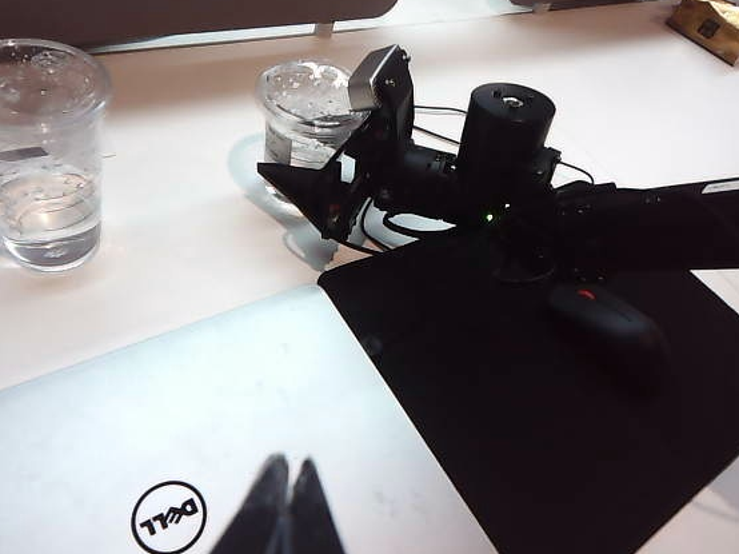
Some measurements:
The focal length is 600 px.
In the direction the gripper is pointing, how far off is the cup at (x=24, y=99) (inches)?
11.3 in along the approach axis.
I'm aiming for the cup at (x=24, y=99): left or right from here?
Easy: left.
